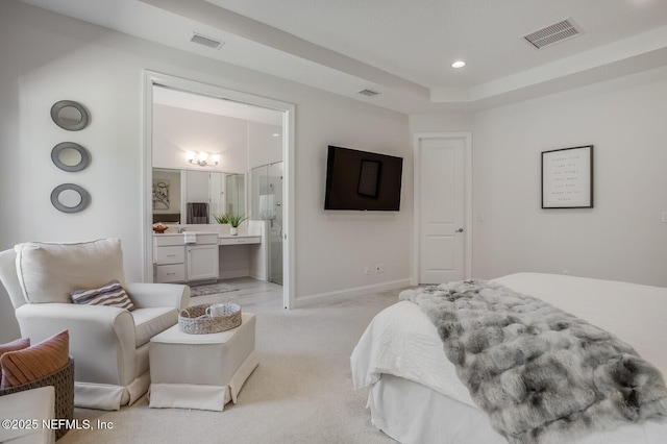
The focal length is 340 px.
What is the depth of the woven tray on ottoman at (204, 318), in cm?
202.7
